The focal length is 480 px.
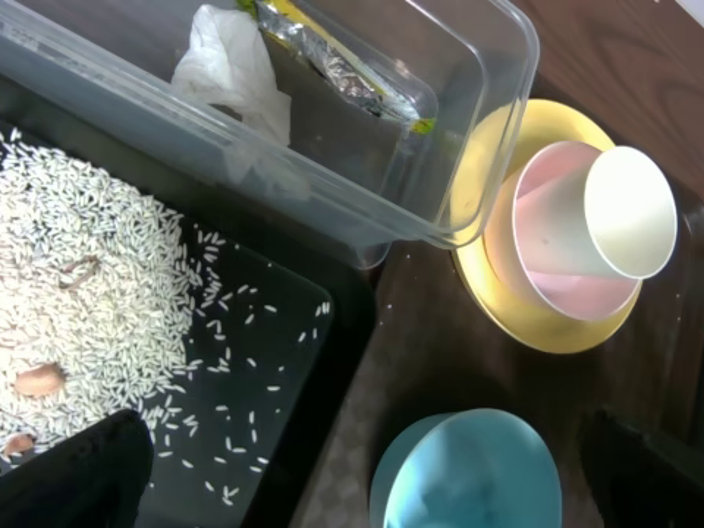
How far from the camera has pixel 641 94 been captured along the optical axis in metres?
0.425

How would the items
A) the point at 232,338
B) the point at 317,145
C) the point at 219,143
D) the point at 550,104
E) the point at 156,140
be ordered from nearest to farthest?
the point at 219,143 → the point at 156,140 → the point at 232,338 → the point at 317,145 → the point at 550,104

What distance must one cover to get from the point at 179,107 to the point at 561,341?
0.292 metres

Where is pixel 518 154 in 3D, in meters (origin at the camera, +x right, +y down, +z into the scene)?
(0.123, -0.081, 0.349)

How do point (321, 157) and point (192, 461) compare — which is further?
point (321, 157)

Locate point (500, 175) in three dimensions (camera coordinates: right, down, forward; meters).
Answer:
(0.071, -0.042, 0.225)

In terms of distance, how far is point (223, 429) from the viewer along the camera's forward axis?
0.260 metres

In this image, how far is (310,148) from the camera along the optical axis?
0.286 metres

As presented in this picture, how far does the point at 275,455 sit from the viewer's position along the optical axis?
26.9cm

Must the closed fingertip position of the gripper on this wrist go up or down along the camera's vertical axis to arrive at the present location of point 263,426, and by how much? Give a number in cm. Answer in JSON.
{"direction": "down", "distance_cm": 5.7}

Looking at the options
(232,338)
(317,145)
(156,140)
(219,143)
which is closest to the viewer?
(219,143)

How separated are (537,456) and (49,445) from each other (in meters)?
0.269

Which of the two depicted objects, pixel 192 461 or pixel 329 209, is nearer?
pixel 329 209

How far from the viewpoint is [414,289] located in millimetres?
312

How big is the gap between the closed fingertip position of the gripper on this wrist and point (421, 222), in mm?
126

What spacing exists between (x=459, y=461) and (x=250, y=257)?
185mm

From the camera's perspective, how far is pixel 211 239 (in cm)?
26.9

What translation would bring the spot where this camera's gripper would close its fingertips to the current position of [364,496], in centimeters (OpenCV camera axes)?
(0.7, 10.6, 19.0)

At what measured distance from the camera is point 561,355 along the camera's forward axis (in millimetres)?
354

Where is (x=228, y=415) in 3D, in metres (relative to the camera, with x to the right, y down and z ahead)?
(-0.068, 0.083, 0.262)

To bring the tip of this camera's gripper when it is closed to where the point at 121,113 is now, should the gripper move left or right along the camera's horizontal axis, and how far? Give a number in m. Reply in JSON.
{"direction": "left", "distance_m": 0.101}

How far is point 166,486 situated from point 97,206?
0.491 ft

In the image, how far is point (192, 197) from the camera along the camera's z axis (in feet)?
0.860

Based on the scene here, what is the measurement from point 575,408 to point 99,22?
40.0cm

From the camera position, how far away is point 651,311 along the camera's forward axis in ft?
1.303

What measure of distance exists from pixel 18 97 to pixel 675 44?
54.0 centimetres

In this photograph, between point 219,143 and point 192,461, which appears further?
point 192,461
